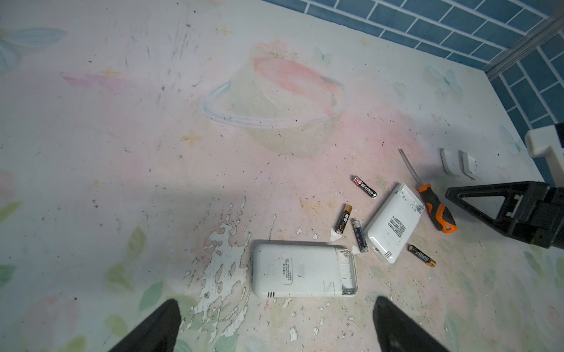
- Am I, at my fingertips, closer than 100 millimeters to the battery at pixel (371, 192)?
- Nope.
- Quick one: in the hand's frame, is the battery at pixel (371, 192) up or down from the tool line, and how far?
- 2.1 inches down.
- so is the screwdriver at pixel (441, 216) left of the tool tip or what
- Nope.
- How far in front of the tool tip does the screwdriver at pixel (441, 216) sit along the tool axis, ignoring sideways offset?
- 8.1 inches.
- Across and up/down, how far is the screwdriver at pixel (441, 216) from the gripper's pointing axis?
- 10.9 inches right, 3.5 inches down.
